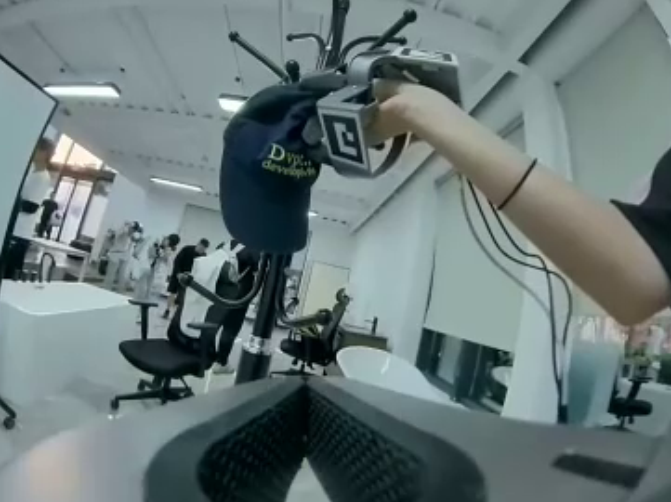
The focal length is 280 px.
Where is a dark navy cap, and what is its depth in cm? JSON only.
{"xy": [270, 166], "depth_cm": 32.0}
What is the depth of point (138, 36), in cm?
214.7
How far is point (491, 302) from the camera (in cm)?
189.2
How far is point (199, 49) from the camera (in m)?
2.28
